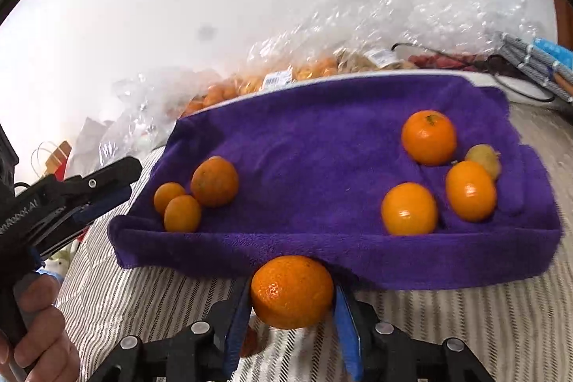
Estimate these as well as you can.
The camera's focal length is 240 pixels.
direct distance the towel at (317,153)–the yellowish fruit at (481,153): 5 inches
the towel at (317,153) camera depth: 8 inches
